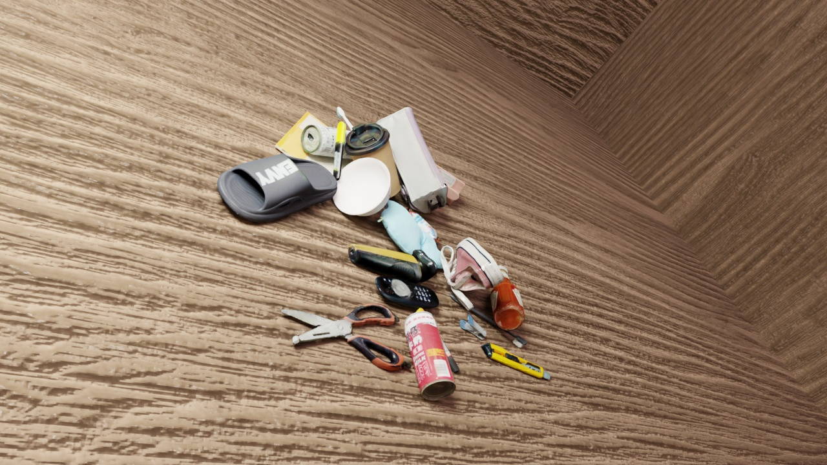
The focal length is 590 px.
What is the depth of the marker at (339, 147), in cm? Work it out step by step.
Opposite edges: (342, 121), (335, 178)
Actual size parallel to the image plane: about 11.0 cm
Apparent size = sqrt((342 - 335)^2 + (178 - 121)^2) = 57 px
Distance = focal length * actual size / apparent size = 590 * 11.0 / 57 = 113.9 cm
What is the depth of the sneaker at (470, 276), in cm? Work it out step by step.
Opposite edges: (447, 245), (486, 289)
Actual size parallel to the image plane: about 11.1 cm
Apparent size = sqrt((486 - 447)^2 + (289 - 245)^2) = 59 px
Distance = focal length * actual size / apparent size = 590 * 11.1 / 59 = 111.0 cm
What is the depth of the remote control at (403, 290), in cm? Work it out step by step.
Opposite edges: (376, 287), (439, 302)
Actual size parallel to the image plane: about 11.0 cm
Apparent size = sqrt((439 - 376)^2 + (302 - 287)^2) = 65 px
Distance = focal length * actual size / apparent size = 590 * 11.0 / 65 = 99.8 cm
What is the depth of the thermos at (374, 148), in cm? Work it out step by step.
Opposite edges: (346, 136), (401, 188)
Actual size parallel to the image plane: about 15.0 cm
Apparent size = sqrt((401 - 346)^2 + (188 - 136)^2) = 76 px
Distance = focal length * actual size / apparent size = 590 * 15.0 / 76 = 116.4 cm
